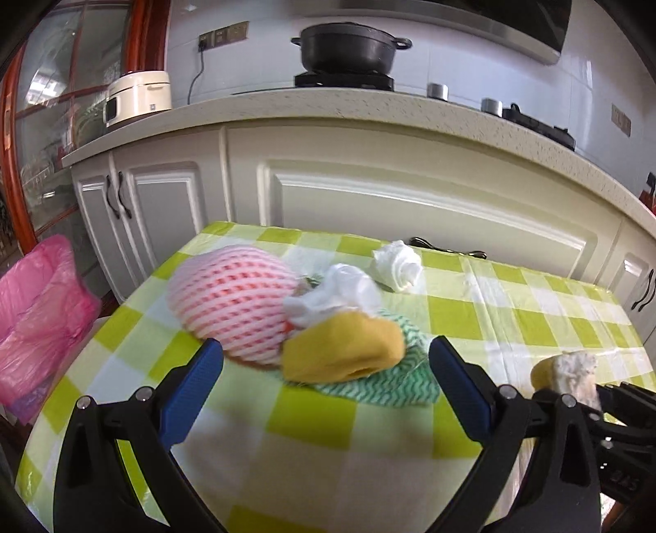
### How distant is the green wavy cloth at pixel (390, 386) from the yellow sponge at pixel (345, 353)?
About 68mm.

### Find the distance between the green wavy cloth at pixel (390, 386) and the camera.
About 159mm.

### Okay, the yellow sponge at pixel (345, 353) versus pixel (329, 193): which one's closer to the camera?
The yellow sponge at pixel (345, 353).

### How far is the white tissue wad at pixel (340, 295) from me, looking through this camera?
About 137mm.

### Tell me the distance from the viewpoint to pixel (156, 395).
About 63mm.

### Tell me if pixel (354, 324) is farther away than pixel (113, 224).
No.

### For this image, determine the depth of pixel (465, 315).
About 232mm.

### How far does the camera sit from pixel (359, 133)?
About 295mm.

